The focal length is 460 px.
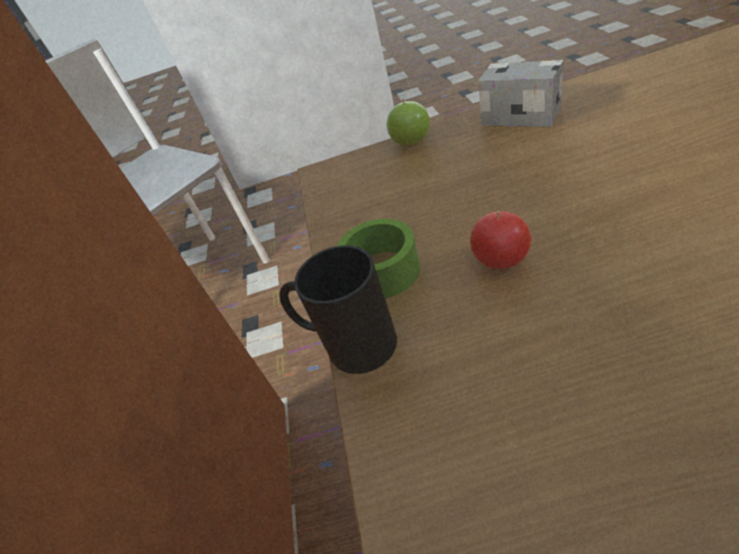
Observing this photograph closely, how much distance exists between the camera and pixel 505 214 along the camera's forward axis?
0.516 meters

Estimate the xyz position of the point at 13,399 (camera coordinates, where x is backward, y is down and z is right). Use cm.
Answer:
(-43.7, 11.7, -34.0)

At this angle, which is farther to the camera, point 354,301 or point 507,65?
point 507,65

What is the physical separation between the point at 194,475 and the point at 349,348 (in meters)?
0.436

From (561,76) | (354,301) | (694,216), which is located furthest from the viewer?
(561,76)

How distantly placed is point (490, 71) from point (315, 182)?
344 mm

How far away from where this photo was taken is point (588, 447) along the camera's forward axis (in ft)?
1.235

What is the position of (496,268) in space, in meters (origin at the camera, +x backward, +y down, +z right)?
(-0.526, -0.010, 0.146)

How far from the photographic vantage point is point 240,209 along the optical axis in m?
1.661

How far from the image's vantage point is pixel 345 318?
0.423 m

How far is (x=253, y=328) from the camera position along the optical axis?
1.583 m

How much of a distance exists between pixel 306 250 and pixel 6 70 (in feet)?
4.184

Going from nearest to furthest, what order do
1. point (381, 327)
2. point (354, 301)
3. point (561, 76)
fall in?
point (354, 301) → point (381, 327) → point (561, 76)

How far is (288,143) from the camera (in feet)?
7.295

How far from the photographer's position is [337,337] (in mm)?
443

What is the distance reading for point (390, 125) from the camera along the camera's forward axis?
775mm

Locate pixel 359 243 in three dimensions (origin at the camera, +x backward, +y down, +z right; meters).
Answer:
(-0.596, -0.044, -0.013)

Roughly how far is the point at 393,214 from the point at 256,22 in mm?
1606

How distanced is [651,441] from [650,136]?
18.84 inches

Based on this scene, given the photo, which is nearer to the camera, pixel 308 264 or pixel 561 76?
pixel 308 264

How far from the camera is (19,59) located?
61.4 cm

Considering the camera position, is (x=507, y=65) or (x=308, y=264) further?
(x=507, y=65)

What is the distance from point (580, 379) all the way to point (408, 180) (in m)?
0.418
